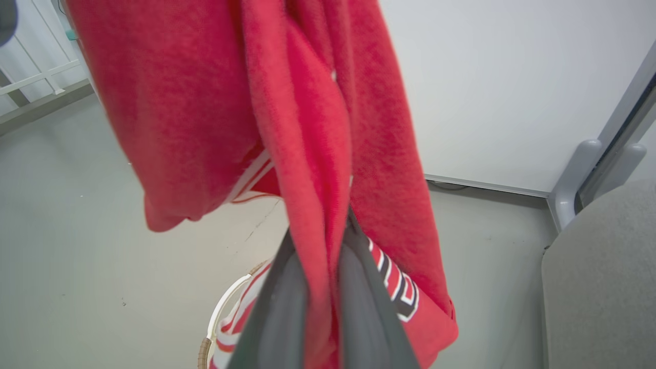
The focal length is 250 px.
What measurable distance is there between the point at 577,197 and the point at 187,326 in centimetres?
97.9

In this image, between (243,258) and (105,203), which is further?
(105,203)

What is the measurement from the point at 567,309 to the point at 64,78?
10.400 feet

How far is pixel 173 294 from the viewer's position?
24.65 inches

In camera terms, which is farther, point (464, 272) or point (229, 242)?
point (229, 242)

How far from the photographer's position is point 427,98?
58.2 centimetres

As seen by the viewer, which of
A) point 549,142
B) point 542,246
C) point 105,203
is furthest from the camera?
point 105,203

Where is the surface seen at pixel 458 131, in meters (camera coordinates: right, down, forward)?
(0.322, -0.124, 0.604)

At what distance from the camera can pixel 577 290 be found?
322mm

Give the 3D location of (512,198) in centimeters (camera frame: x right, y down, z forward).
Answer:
(54.4, 4.4, 71.7)

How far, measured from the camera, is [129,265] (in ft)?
2.34

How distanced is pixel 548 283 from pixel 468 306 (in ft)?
0.55

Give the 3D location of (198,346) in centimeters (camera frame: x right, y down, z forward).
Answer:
(-27.4, 35.0, 52.5)

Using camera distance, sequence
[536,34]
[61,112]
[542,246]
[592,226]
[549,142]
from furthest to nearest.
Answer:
[61,112]
[542,246]
[549,142]
[536,34]
[592,226]

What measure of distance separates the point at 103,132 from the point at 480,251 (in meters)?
1.94

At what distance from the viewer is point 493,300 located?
521 millimetres

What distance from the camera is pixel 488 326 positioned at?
19.17 inches

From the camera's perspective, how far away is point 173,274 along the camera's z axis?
0.67 m

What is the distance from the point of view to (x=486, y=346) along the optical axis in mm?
462

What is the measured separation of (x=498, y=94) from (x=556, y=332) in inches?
17.40

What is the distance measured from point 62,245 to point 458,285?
48.32 inches

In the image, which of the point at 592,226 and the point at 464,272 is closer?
the point at 592,226

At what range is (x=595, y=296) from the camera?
11.17 inches
